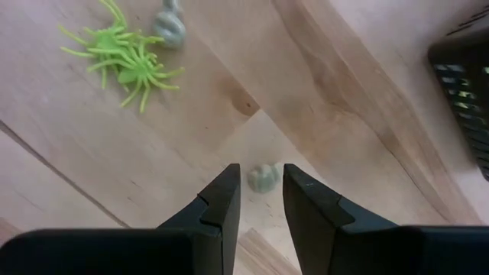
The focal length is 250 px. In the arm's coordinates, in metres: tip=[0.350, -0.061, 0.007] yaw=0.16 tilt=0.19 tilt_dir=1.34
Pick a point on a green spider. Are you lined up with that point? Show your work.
Green spider: pixel (140, 66)
Going straight down, the gripper lands at: (262, 167)
Offset right in the picture ≈ -0.052 m
Offset up in the picture ≈ 0.047 m
Picture right, in the arm's axes = (cos(yaw), sin(yaw)) = (cos(0.16), sin(0.16)) = (0.987, 0.159)
Picture up, in the arm's axes = (-sin(yaw), cos(yaw)) = (-0.159, 0.987)
Move = offset right * picture right + offset up * picture up = -0.052 * (0.987, 0.159) + 0.047 * (-0.159, 0.987) = (-0.059, 0.038) m
New position = tip + move = (0.350, -0.061) + (-0.059, 0.038) = (0.291, -0.023) m
Distance to move = sqrt((-0.059)^2 + 0.038^2) = 0.070 m
Lined up (within 0.02 m)? 0.070 >= 0.02, so no
